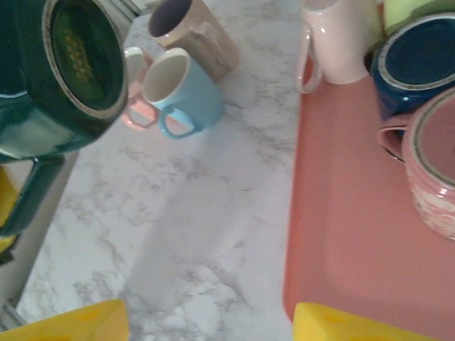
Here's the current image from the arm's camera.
Tell the distance of the fingers tips to the pale pink mug at column 425, row 140.
[a] 7.6 cm
[b] 12.2 cm
[c] 30.7 cm
[d] 19.3 cm
d
side-to-side offset of the salmon-pink tray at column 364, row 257 from fingertips
[a] left 15.0 cm
[b] right 15.0 cm
b
I need to know whether the light blue mug at column 180, row 82 is less than 70 cm from the hand's fingertips.
[a] Yes
[b] No
a
Which one's closer to my fingers, the cream mug at column 341, row 30 or the dark blue mug at column 420, row 63?
[a] the cream mug
[b] the dark blue mug
b
